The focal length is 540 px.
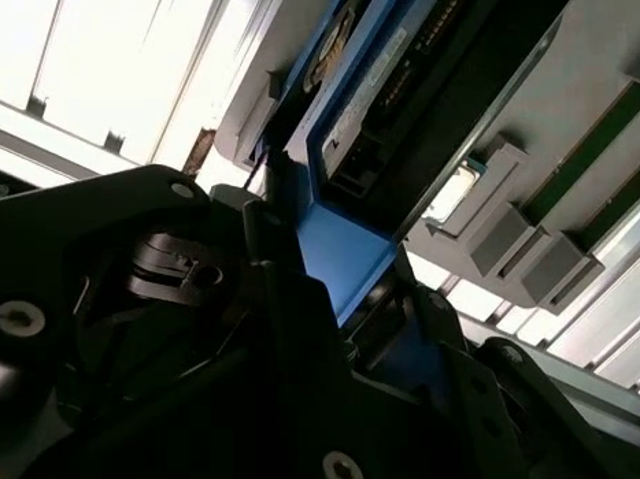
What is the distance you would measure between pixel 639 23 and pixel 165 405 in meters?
0.265

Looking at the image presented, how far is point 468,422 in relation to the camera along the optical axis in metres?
0.085

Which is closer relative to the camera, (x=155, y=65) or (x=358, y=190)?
(x=358, y=190)

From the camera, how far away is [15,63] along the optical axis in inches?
9.47

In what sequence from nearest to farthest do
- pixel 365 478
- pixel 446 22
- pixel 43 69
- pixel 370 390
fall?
pixel 365 478, pixel 370 390, pixel 446 22, pixel 43 69

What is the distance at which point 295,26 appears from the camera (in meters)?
0.237

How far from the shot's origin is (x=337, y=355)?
0.275 ft

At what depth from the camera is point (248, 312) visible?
0.091 meters

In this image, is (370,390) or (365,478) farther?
(370,390)

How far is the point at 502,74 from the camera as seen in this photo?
0.111m

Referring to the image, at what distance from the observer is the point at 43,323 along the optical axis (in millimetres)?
65

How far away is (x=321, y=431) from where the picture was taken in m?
0.068

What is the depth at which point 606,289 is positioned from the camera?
32.7 centimetres

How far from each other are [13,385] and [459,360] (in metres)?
0.074

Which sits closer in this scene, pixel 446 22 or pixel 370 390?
pixel 370 390

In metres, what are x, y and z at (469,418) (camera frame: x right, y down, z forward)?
(0.023, 0.028, 0.085)

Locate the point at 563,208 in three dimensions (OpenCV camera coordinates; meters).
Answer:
(0.123, -0.016, 0.286)

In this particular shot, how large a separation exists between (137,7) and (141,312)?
0.183 meters

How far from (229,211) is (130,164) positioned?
0.172 metres

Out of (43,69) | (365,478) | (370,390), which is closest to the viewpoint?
(365,478)

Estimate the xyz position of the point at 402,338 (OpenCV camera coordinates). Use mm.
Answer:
(17, 21, 117)

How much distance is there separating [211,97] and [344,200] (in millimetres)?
157

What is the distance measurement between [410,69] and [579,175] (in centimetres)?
19.2
